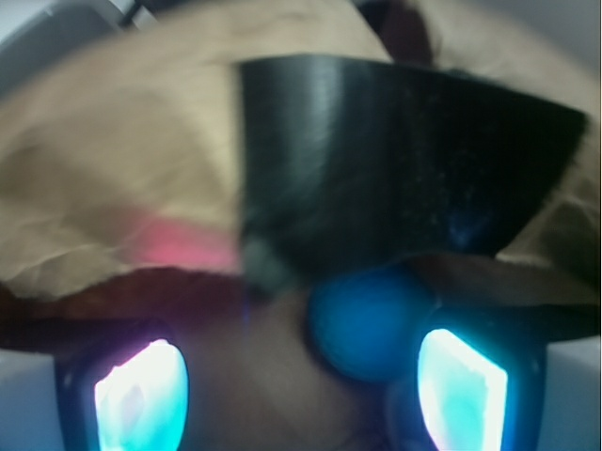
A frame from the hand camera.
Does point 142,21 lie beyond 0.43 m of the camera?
nope
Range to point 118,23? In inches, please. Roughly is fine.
~7 in
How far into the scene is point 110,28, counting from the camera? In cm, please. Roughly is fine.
~18 cm
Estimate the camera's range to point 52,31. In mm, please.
~184 mm
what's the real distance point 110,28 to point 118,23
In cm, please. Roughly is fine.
~1 cm
